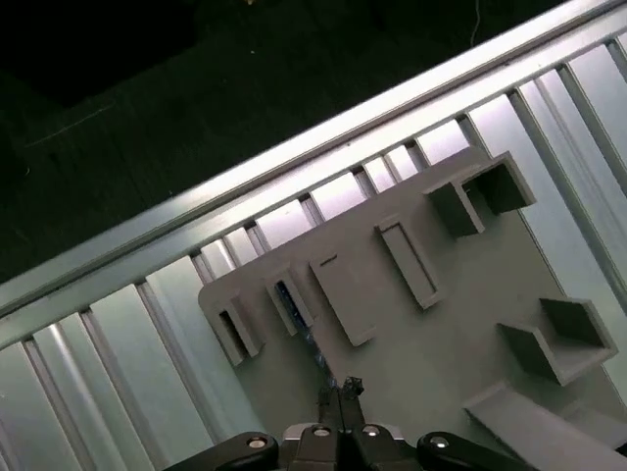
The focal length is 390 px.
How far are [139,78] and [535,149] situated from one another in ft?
3.609

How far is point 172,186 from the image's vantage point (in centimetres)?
105.6

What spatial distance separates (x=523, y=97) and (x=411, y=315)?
167 millimetres

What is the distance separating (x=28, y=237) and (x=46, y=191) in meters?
0.133

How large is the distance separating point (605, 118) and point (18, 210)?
1.268 meters

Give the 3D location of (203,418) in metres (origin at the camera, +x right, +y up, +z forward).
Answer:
(-0.069, -0.112, 0.244)

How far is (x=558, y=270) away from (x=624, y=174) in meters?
0.081

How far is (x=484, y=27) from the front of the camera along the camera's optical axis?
112.7 centimetres

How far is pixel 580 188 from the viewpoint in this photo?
0.259 m

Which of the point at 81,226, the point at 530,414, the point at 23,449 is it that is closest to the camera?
the point at 530,414

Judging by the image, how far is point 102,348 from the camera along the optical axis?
0.807 feet

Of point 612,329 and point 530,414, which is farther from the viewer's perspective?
point 612,329

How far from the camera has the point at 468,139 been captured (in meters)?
0.261

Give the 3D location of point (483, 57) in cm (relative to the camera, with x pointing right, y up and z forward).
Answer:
(11.6, 12.4, 26.0)

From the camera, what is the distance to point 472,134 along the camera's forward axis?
26.1cm

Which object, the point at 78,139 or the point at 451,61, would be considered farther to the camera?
the point at 78,139

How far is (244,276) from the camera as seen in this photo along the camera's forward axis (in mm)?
243

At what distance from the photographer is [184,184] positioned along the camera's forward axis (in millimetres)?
1057

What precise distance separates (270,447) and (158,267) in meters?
0.171

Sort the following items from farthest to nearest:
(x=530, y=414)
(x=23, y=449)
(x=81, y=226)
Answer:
1. (x=81, y=226)
2. (x=23, y=449)
3. (x=530, y=414)

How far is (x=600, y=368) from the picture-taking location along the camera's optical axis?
24.8 centimetres

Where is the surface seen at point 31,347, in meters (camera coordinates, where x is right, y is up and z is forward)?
(-0.179, -0.068, 0.245)
